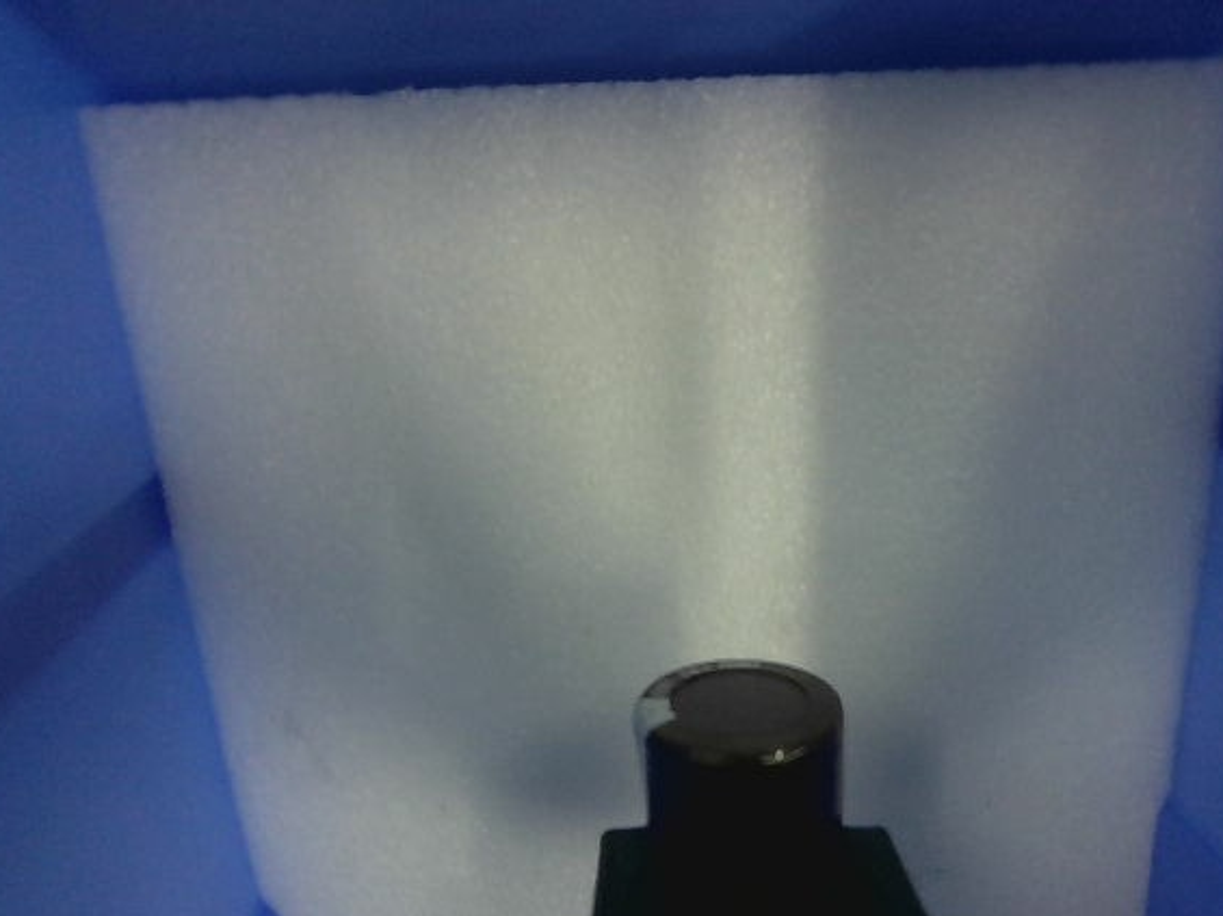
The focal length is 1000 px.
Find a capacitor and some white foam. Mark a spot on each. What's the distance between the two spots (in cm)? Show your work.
Capacitor: at (739, 791), depth: about 13.7 cm
White foam: at (624, 367), depth: about 17.9 cm
Offset across the image: about 6.7 cm
Depth offset = 17.9 - 13.7 = 4.2 cm
Total distance = sqrt(offset across the image^2 + depth offset^2) = sqrt(6.7^2 + 4.2^2) = 7.9 cm
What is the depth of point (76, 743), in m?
0.15
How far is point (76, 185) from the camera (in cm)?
15.6
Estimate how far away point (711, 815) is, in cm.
13.8
